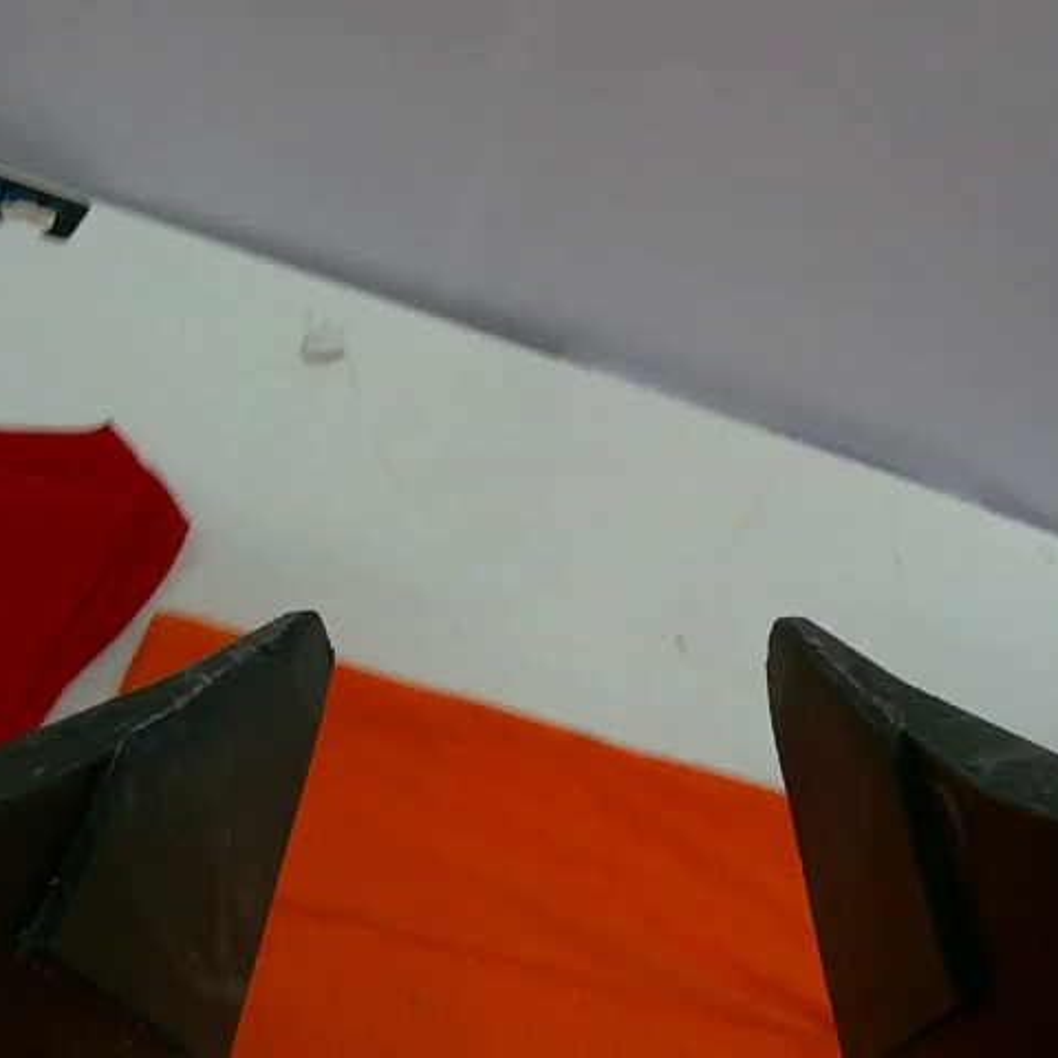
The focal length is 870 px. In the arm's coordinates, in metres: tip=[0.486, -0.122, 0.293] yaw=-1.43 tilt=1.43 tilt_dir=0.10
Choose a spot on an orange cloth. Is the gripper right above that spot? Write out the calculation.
Orange cloth: at (510, 887)
Spot straight below the gripper: (361, 886)
Gap right in the image ≈ 0.066 m
Gap up in the image ≈ 0.004 m
Image right, in the arm's axes = (cos(yaw), sin(yaw)) = (cos(-1.43), sin(-1.43)) = (0.140, -0.990)
Image up, in the arm's axes = (-sin(yaw), cos(yaw)) = (0.990, 0.140)
Move = gap right × image right + gap up × image up = 0.066 × (0.140, -0.990) + 0.004 × (0.990, 0.140) = (0.013, -0.065) m
Goal = tip + move = (0.486, -0.122) + (0.013, -0.065) = (0.499, -0.187) m
Length of the move = √(0.013² + (-0.065)²) = 0.066 m
Lined up (within 0.02 m)? 0.066 ≥ 0.02, so no
